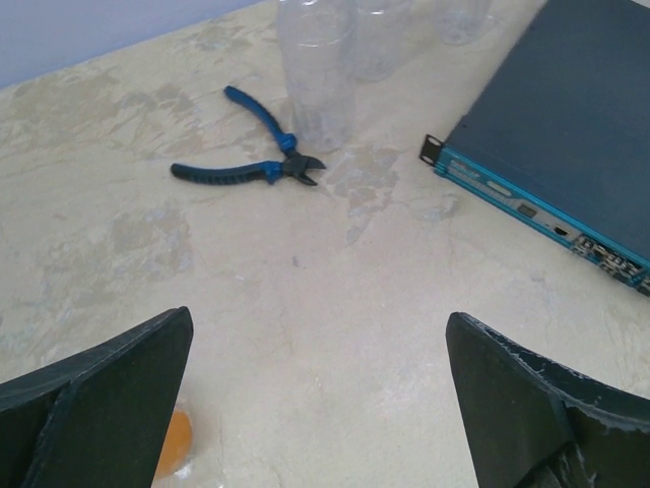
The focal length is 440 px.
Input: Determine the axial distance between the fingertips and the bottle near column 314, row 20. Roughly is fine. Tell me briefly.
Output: 10 inches along the approach axis.
